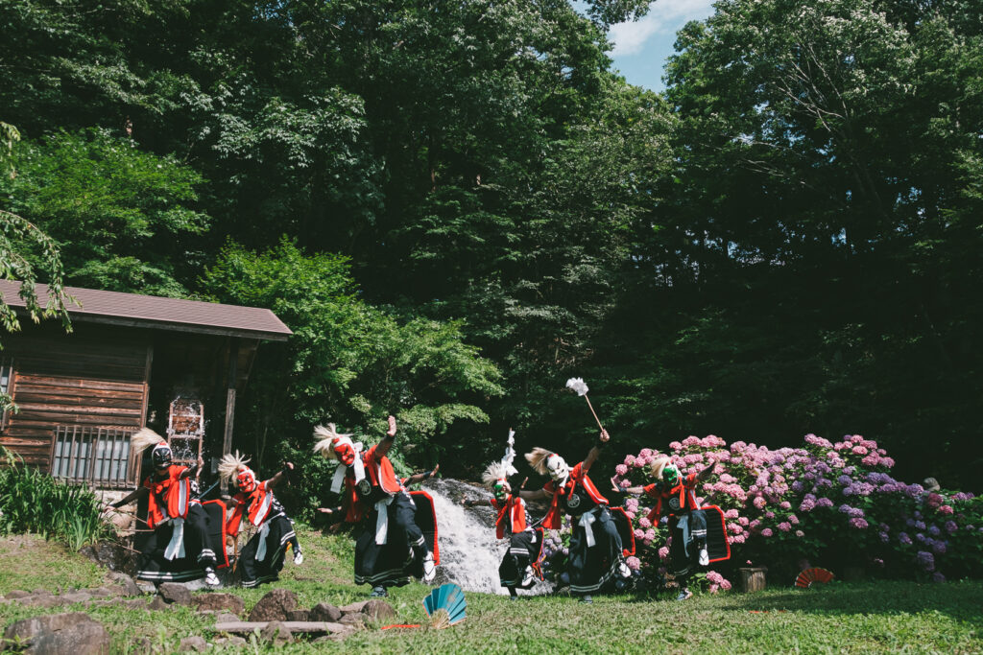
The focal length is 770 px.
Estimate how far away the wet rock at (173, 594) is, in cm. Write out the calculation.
Opposite edges: (158, 591), (191, 595)
Physical size ≈ 36.3 cm
Size in the image = √((191 - 158)² + (595 - 591)²) = 33 px
Distance from the camera = focal length · physical size / size in the image = 770 · 36.3 / 33 = 847.0 cm
